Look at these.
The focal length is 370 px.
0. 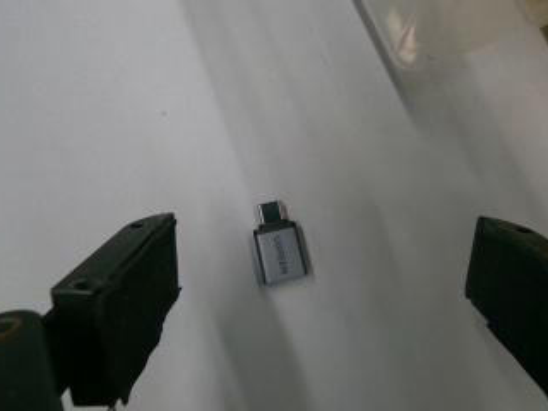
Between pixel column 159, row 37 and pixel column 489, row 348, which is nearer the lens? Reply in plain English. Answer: Pixel column 489, row 348, it seems.
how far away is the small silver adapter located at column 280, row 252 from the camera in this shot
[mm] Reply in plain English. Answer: 120 mm, roughly.
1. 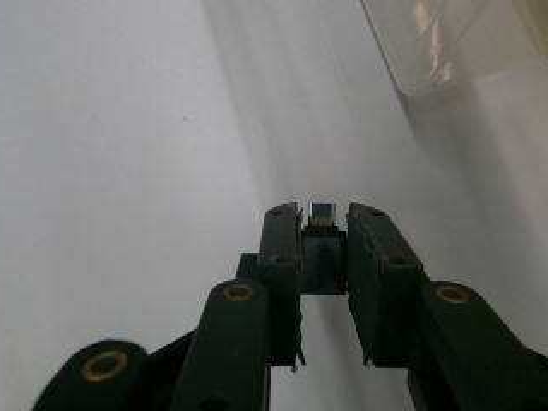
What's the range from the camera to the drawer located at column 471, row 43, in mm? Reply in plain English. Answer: About 136 mm from the camera.
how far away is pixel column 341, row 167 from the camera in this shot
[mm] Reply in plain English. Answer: It's roughly 144 mm from the lens.
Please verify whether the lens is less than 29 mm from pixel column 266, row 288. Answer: No
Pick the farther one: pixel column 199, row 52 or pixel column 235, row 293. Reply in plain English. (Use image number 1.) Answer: Pixel column 199, row 52, it's more distant.
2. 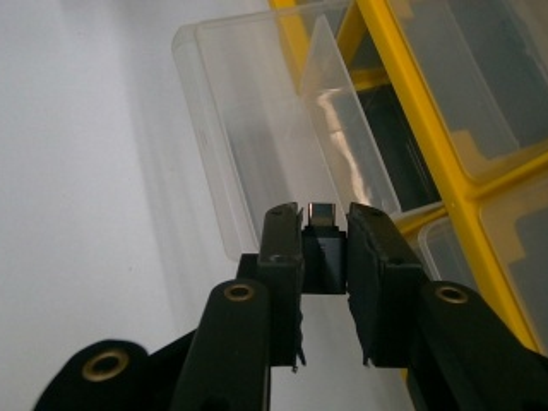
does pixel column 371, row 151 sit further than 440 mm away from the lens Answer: No
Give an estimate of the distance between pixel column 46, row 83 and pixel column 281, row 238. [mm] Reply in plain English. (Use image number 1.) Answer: Just about 130 mm.
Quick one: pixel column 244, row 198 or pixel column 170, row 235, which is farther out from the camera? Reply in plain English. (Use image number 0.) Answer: It's pixel column 244, row 198.
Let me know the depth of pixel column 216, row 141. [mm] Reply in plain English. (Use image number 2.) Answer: The camera is 164 mm from pixel column 216, row 141.
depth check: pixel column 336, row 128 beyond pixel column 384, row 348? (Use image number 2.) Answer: Yes
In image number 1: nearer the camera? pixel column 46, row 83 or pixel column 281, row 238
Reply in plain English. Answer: That would be pixel column 281, row 238.
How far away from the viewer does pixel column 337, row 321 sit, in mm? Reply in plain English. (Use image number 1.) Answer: Maybe 134 mm.
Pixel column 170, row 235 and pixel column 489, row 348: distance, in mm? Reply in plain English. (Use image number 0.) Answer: It's about 108 mm.
